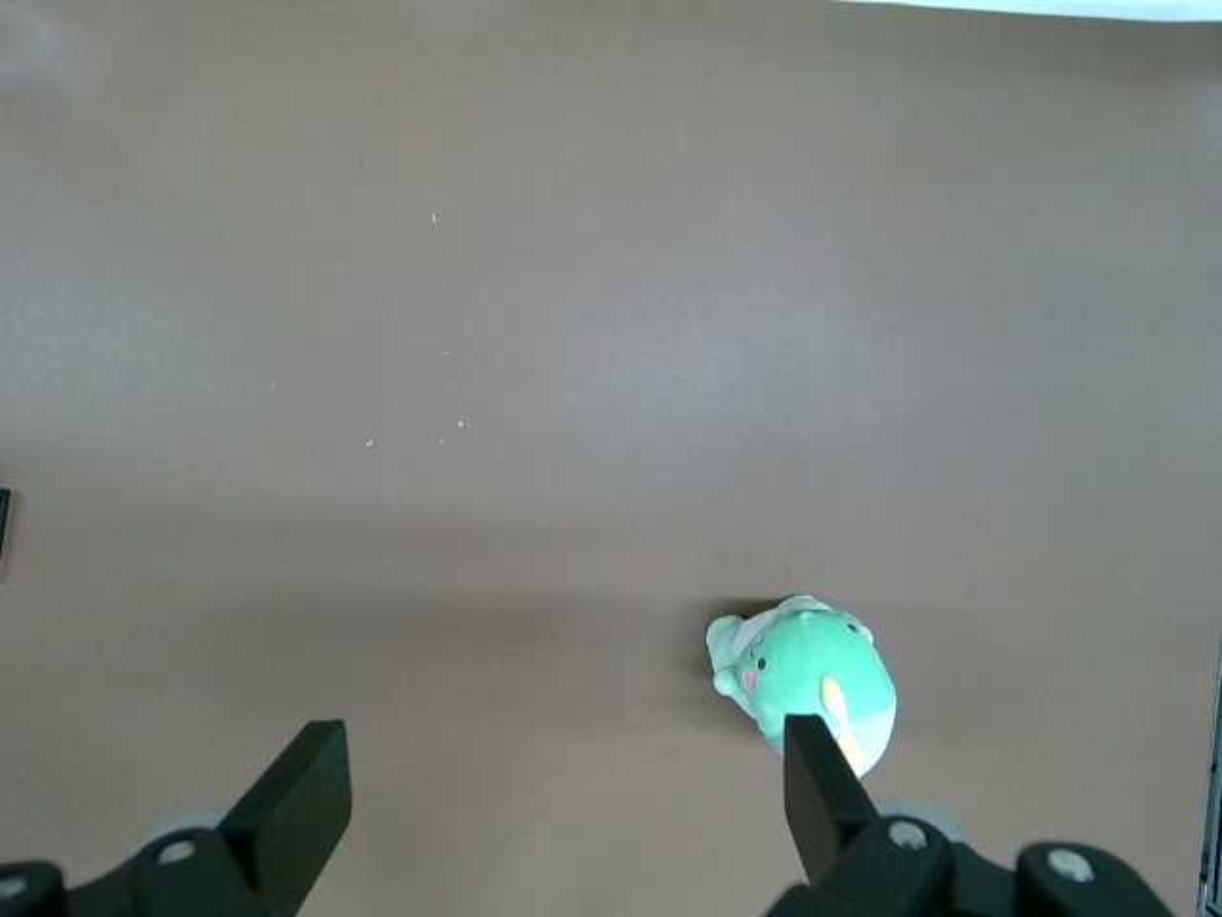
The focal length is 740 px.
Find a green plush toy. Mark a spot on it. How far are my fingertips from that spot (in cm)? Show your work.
Where the fingertips would meet: pixel (567, 730), depth: about 16.4 cm
Green plush toy: pixel (804, 677), depth: about 48.7 cm
Ahead = object depth - fingertip depth = 48.7 - 16.4 = 32.3 cm
Right of the fingertips: about 13.6 cm
Down from the fingertips: about 8.3 cm
Total distance = sqrt(ahead^2 + right^2 + down^2) = sqrt(32.3^2 + 13.6^2 + 8.3^2) = 36.0 cm
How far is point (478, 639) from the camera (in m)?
0.656
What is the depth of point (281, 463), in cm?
64.6
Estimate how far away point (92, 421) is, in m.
0.642
